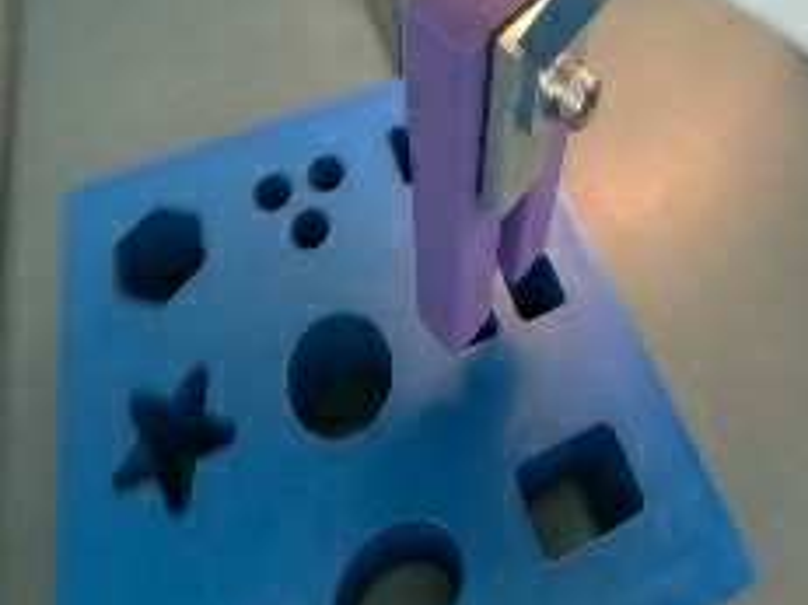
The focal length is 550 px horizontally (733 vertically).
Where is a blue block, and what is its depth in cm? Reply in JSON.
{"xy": [218, 515], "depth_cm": 19.6}
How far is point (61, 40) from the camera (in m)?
0.39
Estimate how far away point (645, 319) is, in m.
0.29
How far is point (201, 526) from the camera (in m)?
0.19
